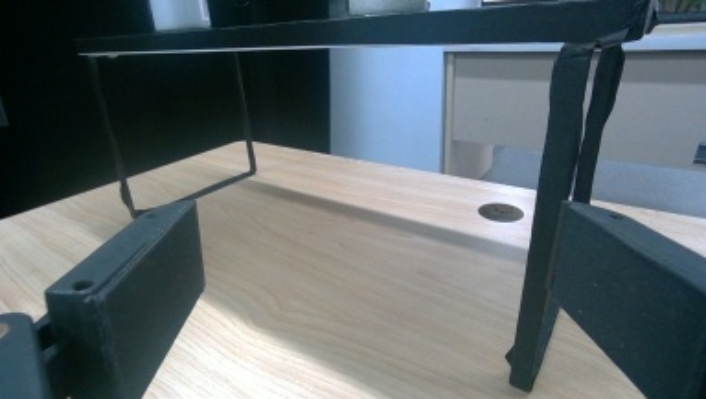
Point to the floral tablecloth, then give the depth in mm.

This photo doesn't show any floral tablecloth.

